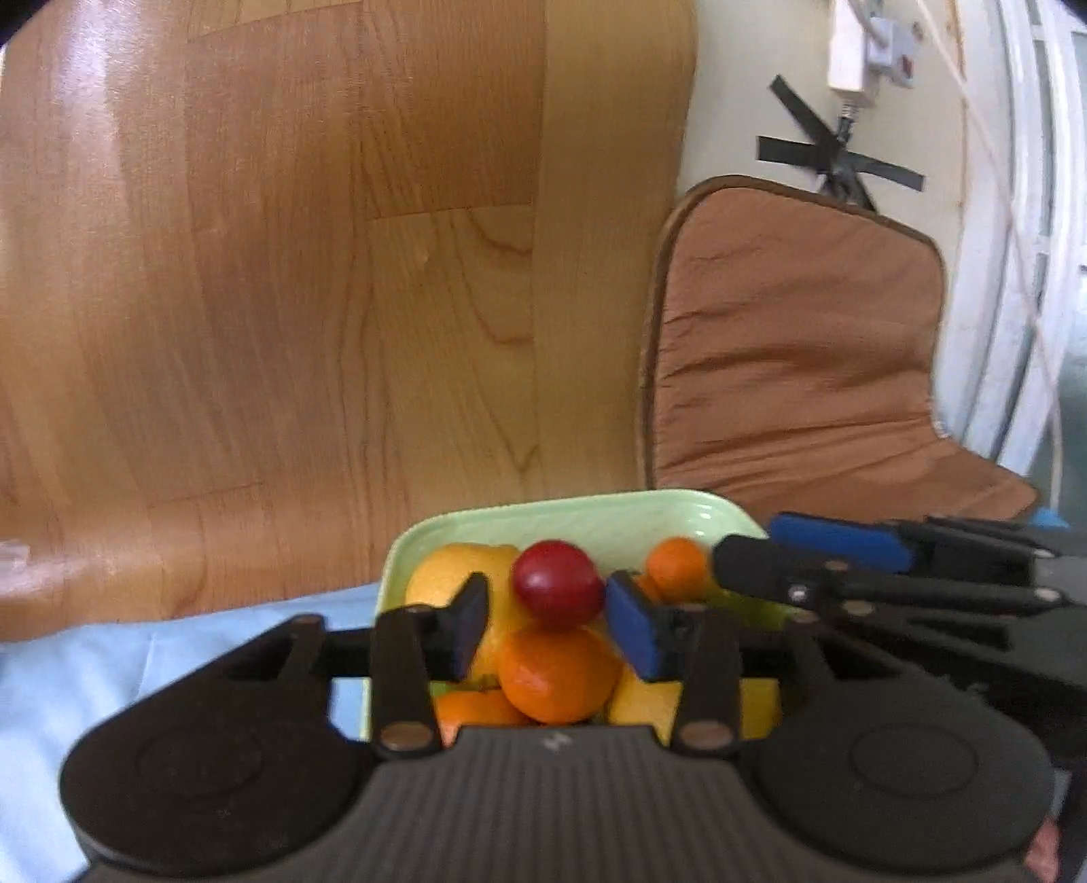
Question: To bring the wooden board at 306,305 to the orange at 558,674, is the motion to the right or to the left in the image?
Answer: right

Question: For the red tomato at 558,582 to reach the pale green bowl at 611,523, which depth direction relative to the camera is needed: farther or closer?
Answer: farther

Question: Is the red tomato at 558,582 too wide to fit between gripper fingers that open to 5.5 centimetres? True or false?
Answer: false

Question: To get the pale green bowl at 611,523 over to the wooden board at 306,305, would it have to go right or left in the image?
Answer: left

Question: Relative to the photo, should the wooden board at 306,305 be pushed down or up so it arrives at the orange at 558,674?
Answer: down

Question: On the screen, which way vertically is the red tomato at 558,582 from the wooden board at 306,305? Up or down?
Answer: down

